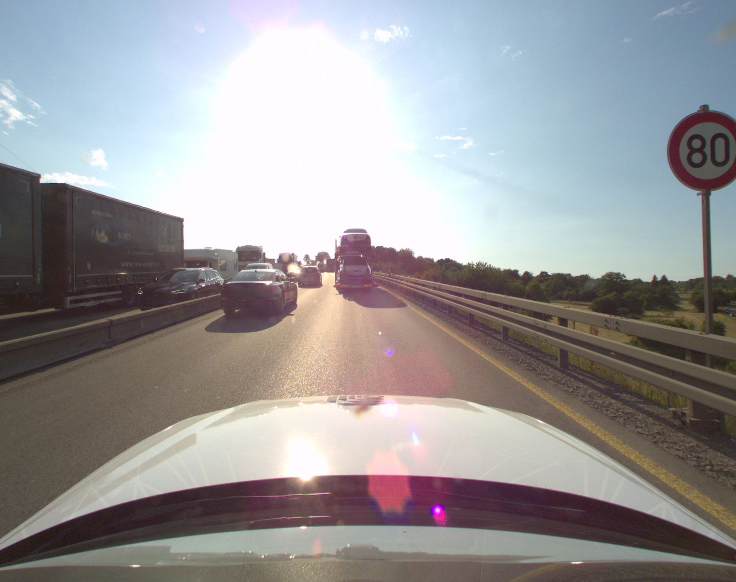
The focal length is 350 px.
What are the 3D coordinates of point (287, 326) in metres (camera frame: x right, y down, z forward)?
(-2.04, 0.87, 8.76)

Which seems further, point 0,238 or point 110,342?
point 0,238

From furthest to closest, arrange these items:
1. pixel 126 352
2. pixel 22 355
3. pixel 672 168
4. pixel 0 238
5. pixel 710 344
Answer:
1. pixel 710 344
2. pixel 0 238
3. pixel 126 352
4. pixel 22 355
5. pixel 672 168

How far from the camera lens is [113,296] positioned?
40.9 feet

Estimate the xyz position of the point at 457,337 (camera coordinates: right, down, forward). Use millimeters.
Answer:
(1818, 937, 7473)

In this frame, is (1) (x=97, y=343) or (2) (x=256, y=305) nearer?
(1) (x=97, y=343)

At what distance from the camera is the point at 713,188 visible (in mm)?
3450

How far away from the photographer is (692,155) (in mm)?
3398

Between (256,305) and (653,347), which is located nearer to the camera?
(256,305)

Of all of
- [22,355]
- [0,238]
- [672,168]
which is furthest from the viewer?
[0,238]

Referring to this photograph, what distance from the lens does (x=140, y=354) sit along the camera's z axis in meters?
6.06

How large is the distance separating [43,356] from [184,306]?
470 cm

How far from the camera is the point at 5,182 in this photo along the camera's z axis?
25.9 ft

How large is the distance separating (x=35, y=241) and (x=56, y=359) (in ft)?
18.3

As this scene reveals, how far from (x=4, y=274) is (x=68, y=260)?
6.68 feet

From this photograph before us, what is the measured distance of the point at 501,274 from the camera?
80119 millimetres

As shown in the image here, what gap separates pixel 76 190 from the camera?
9.99 m

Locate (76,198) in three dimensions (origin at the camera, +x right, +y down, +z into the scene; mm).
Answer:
(-8911, -2752, 10066)

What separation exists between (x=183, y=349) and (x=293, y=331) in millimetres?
2355

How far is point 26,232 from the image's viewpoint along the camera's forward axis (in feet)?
27.7

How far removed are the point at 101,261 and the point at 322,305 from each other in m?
7.69

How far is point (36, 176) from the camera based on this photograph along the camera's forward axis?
8696mm

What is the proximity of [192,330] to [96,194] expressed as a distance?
6.79 meters
